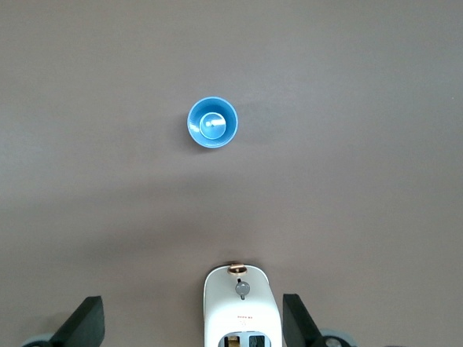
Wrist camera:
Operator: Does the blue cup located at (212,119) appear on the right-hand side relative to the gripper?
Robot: Yes
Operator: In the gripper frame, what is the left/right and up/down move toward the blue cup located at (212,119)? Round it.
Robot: Right: 1 centimeter; up: 14 centimeters
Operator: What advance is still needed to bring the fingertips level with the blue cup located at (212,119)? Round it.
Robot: 41 centimeters
